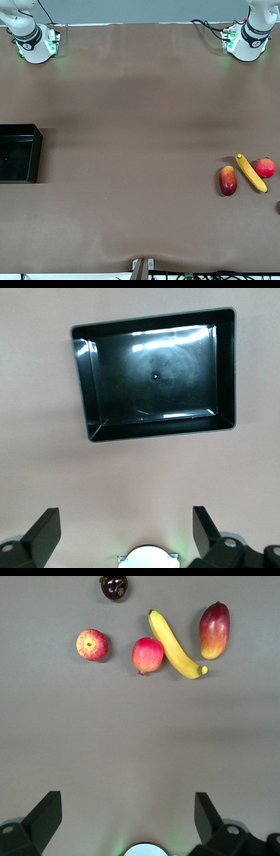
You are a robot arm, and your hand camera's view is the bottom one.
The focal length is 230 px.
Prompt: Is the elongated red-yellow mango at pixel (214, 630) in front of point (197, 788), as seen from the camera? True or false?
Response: true

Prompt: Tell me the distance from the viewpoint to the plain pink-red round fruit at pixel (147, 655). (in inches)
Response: about 19.8 in

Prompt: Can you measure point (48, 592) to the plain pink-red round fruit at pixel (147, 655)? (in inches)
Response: about 11.8 in

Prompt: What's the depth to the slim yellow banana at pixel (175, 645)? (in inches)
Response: about 20.8 in

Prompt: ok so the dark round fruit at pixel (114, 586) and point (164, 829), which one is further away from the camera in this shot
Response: point (164, 829)

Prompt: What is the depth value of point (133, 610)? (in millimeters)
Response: about 552 mm

